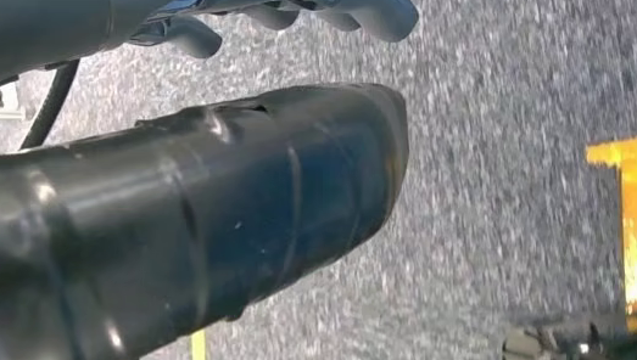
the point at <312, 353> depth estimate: 42.8 cm.
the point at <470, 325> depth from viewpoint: 34.6 cm.
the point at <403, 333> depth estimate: 37.6 cm.
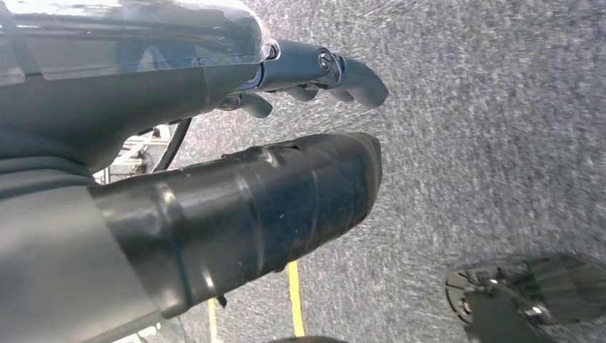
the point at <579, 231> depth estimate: 23.7 cm.
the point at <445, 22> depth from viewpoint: 29.0 cm.
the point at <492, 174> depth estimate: 27.4 cm.
